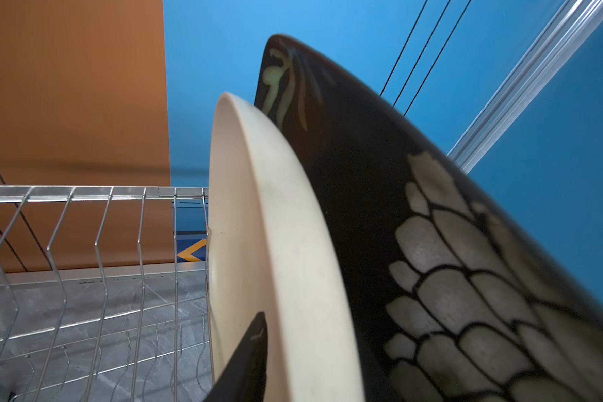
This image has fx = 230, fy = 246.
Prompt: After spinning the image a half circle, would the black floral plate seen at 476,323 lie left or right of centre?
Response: left

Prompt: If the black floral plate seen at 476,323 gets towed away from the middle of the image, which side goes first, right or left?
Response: right

